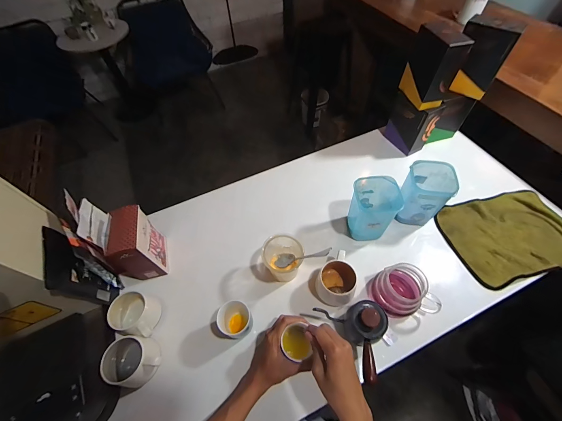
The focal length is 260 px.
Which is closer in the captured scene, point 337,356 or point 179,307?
point 337,356

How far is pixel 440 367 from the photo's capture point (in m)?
1.104

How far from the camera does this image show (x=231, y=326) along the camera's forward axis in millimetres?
538

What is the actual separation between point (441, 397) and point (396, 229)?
909 mm

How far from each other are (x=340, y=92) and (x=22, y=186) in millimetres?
2043

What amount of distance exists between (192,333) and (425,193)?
0.591 metres

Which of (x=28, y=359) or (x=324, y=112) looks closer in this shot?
(x=28, y=359)

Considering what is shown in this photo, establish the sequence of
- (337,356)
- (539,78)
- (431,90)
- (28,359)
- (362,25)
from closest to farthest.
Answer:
(337,356), (28,359), (431,90), (539,78), (362,25)

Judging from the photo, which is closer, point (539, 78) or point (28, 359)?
point (28, 359)

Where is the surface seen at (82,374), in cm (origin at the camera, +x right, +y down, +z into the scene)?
(-36.2, 30.0, 47.0)

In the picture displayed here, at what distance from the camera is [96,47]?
1866mm

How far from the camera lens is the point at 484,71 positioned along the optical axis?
64.1 centimetres

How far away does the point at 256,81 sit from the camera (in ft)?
7.445

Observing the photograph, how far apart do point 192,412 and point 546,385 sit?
3.735ft

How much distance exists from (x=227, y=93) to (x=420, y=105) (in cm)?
203.6

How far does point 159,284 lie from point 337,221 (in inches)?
18.32

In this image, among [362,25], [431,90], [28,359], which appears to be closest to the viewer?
[28,359]

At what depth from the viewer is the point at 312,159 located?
81.1cm

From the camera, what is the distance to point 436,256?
2.032 feet

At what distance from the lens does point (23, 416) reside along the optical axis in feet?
1.432

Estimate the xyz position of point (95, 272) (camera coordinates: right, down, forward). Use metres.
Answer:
(-0.387, 0.129, 0.537)

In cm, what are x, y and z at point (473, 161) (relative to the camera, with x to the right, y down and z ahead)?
(59.3, -15.0, 79.2)

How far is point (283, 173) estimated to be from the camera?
2.615ft
